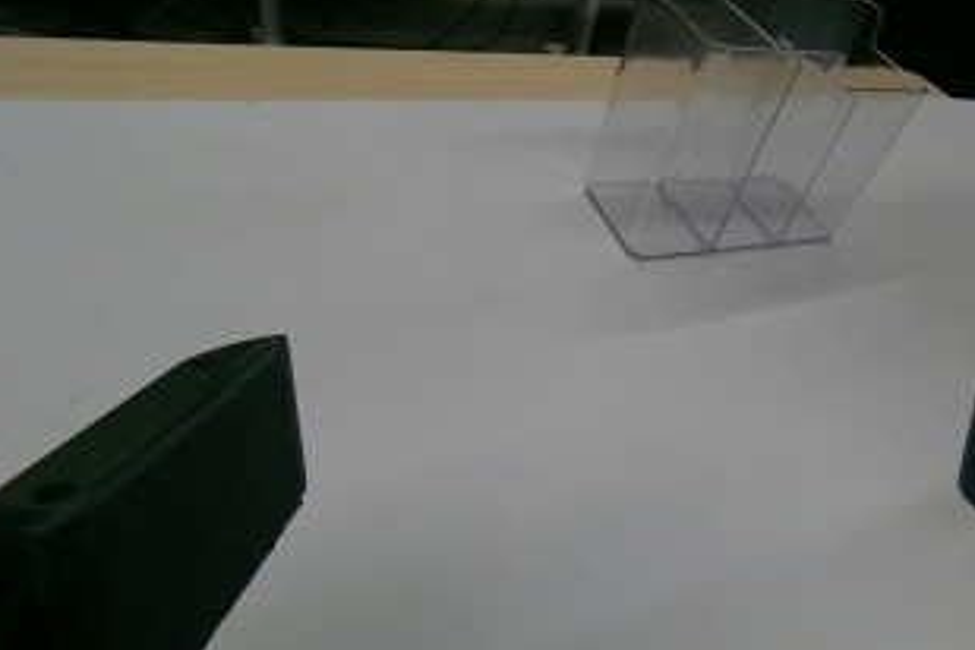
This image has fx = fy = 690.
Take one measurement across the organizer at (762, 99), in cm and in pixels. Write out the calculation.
True size ~ 13.2 cm
Edge pixels: (608, 112), (890, 142)
Size in pixels = sqrt((890 - 608)**2 + (142 - 112)**2) = 284 px
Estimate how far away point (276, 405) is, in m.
0.08
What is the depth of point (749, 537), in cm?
22.4
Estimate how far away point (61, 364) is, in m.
0.21
